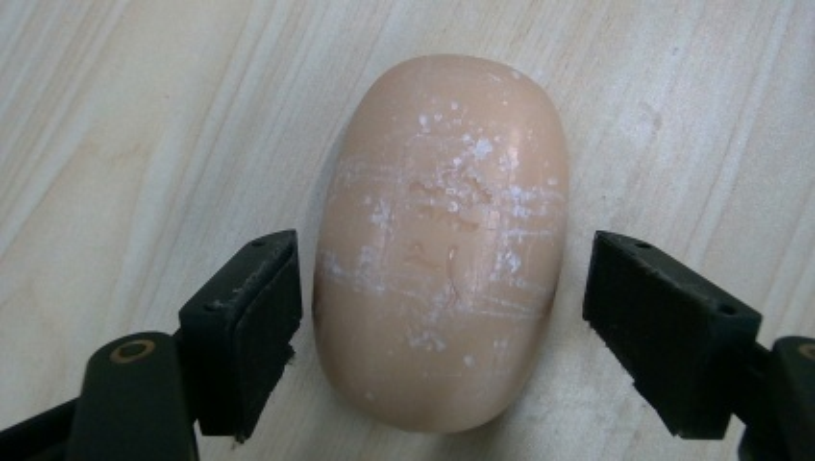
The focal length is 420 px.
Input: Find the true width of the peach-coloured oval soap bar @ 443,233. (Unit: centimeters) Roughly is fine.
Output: approximately 6 cm
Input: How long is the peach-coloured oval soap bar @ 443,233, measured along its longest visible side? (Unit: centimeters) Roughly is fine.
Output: approximately 9 cm
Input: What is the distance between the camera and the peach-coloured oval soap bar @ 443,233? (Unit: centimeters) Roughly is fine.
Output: approximately 9 cm
